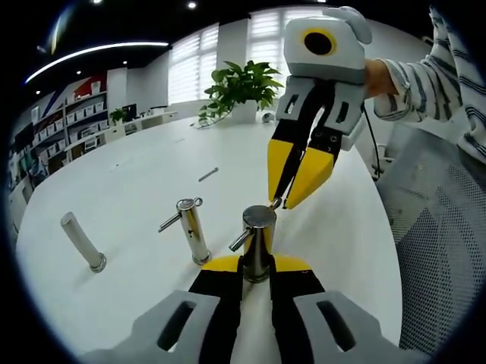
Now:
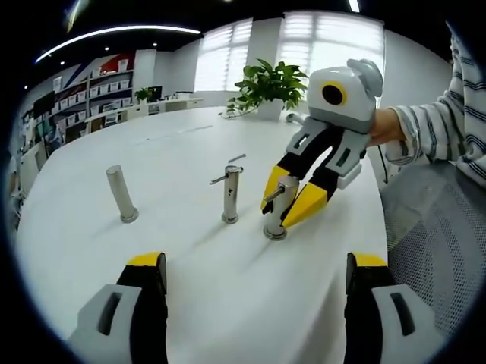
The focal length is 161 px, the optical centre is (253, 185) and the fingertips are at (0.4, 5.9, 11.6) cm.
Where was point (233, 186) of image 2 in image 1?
[191, 226]
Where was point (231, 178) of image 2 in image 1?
[187, 217]
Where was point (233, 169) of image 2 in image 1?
[186, 206]
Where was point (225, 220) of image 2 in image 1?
[197, 261]
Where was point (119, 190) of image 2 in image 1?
[78, 238]
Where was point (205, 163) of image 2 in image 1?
[176, 183]
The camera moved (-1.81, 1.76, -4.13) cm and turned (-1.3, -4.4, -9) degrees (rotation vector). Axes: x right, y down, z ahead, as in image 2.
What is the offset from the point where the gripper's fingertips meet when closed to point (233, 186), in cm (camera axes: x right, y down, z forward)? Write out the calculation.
Same point in image 1: (191, 226)
Lens distortion: too large to triangulate
Estimated depth ~ 14.9 cm
Right of the camera = (x - centre x) * depth / focal length = (233 - 253) * 14.9 / 161 = -1.9 cm
Down from the camera = (y - centre y) * depth / focal length = (186 - 185) * 14.9 / 161 = 0.1 cm
Offset = (right, down, depth) - fingertips = (-1.9, 0.1, 14.9) - (0.4, 5.9, 11.6) = (-2.3, -5.8, 3.3) cm
If I closed now, would that point be between the fingertips? no
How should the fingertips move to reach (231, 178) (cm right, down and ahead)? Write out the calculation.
Same point in image 1: (187, 217)
Lens distortion: too large to triangulate
Estimated depth ~ 14.4 cm
Right of the camera = (x - centre x) * depth / focal length = (231 - 253) * 14.4 / 161 = -2.0 cm
Down from the camera = (y - centre y) * depth / focal length = (178 - 185) * 14.4 / 161 = -0.6 cm
Offset = (right, down, depth) - fingertips = (-2.0, -0.6, 14.4) - (0.4, 5.9, 11.6) = (-2.4, -6.5, 2.8) cm
If I closed now, would that point be between the fingertips? no
